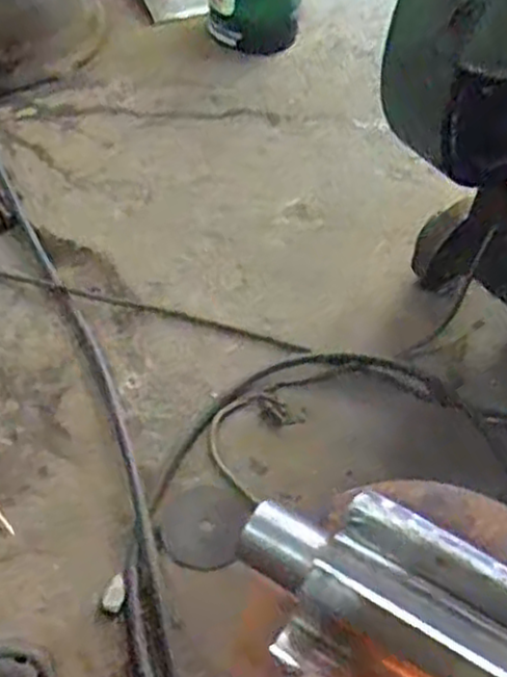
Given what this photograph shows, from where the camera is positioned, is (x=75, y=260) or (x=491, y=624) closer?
(x=491, y=624)

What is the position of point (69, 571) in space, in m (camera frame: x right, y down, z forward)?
(-0.189, 0.241, 0.809)

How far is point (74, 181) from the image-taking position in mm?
1185

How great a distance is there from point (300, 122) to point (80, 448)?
730 mm

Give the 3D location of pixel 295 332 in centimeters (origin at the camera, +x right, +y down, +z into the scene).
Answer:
(5.8, -0.8, 106.4)

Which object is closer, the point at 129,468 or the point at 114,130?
the point at 129,468

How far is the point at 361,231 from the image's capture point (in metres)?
1.162

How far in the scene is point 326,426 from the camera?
0.951m

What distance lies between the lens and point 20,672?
27.13 inches

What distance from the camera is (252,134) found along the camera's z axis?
132.8 cm

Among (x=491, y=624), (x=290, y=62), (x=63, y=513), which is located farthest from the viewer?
(x=290, y=62)

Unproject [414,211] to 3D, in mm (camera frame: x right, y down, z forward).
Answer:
(245, -192, 1183)

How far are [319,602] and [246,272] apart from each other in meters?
0.738

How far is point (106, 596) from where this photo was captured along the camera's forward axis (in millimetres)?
786

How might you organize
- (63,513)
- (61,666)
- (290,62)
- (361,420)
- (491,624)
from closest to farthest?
(491,624) → (61,666) → (63,513) → (361,420) → (290,62)

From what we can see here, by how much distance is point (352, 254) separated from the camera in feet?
3.712

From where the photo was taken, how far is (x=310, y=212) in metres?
1.177

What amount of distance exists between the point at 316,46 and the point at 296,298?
2.135 feet

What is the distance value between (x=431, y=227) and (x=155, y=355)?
40.5 centimetres

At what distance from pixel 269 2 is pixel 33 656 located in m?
1.138

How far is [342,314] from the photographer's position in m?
1.080

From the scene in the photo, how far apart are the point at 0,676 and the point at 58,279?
531 mm

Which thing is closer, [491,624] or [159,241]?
[491,624]
